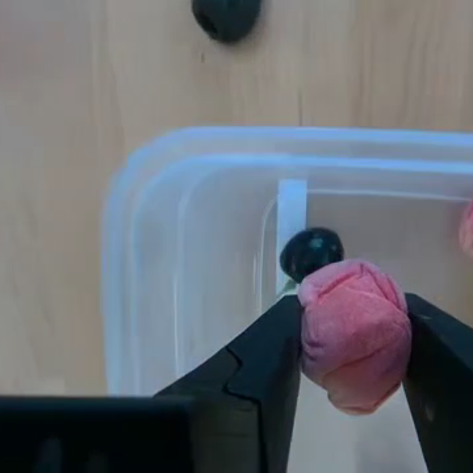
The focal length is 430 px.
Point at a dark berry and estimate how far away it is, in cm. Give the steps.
Pixel: (312, 250)
Edges: (281, 267), (338, 236)
Size in the image = √((338 - 281)² + (267 - 236)²) = 65 px
True size ≈ 2.6 cm
Distance = focal length × true size / size in the image = 430 × 2.6 / 65 = 17.2 cm
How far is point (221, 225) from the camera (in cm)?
17.8
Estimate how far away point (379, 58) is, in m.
0.159
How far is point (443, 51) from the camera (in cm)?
15.7
